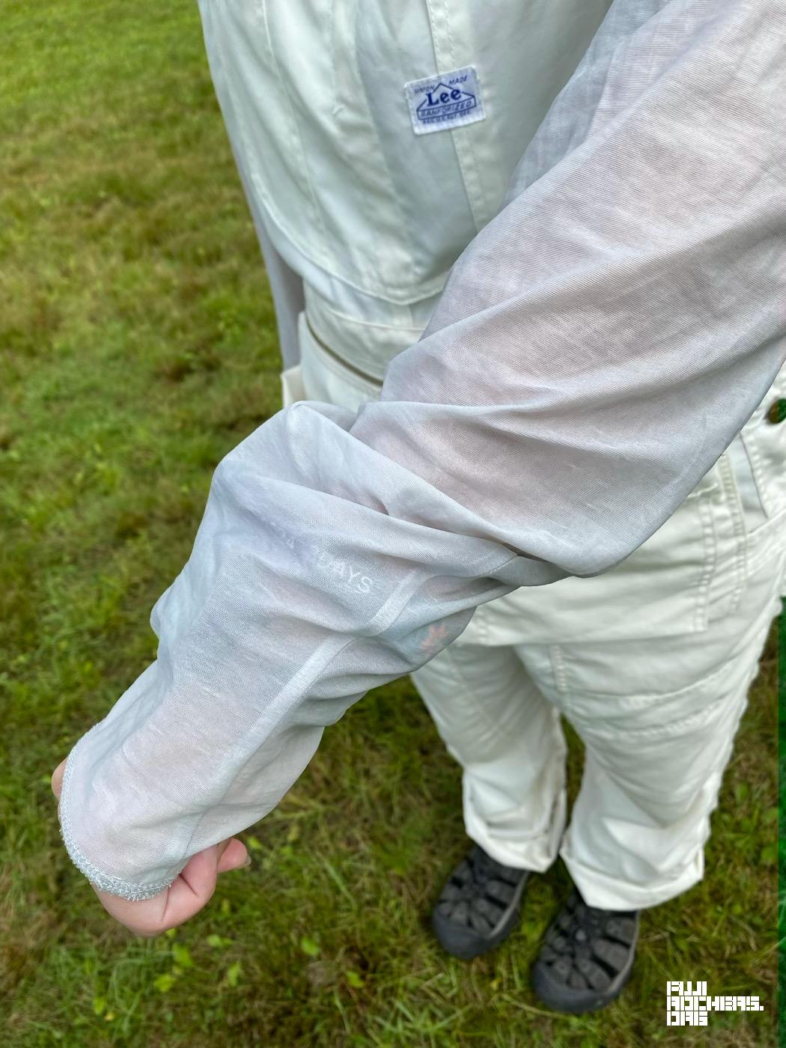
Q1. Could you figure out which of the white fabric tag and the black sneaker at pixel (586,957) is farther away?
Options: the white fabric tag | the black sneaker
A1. the black sneaker

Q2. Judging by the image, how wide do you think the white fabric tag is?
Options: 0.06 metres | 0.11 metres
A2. 0.06 metres

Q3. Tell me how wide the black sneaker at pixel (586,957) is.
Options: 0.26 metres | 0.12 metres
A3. 0.12 metres

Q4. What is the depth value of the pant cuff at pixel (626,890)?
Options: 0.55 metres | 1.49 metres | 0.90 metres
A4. 1.49 metres

